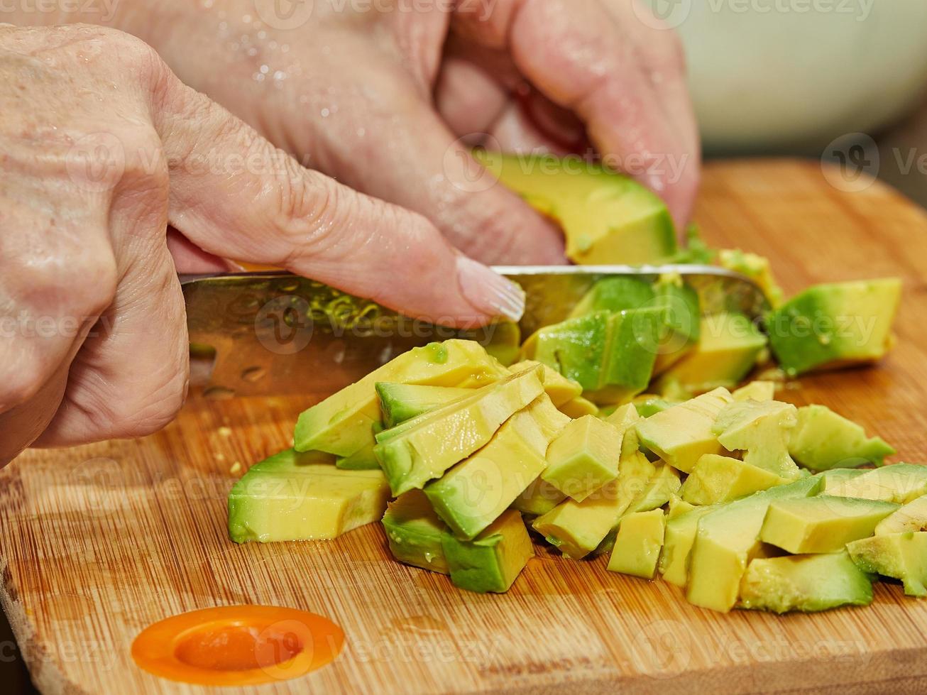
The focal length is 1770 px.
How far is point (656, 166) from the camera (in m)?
0.397
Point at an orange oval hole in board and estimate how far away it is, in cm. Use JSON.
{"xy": [237, 646], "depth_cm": 28.8}
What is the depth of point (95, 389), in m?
0.305
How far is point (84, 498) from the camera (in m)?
0.321
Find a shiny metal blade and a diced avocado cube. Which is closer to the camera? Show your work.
Shiny metal blade: pixel (364, 331), depth ≈ 35.1 cm
Diced avocado cube: pixel (363, 404), depth ≈ 31.3 cm
Depths: 31.3 < 35.1
Closer to the camera: diced avocado cube
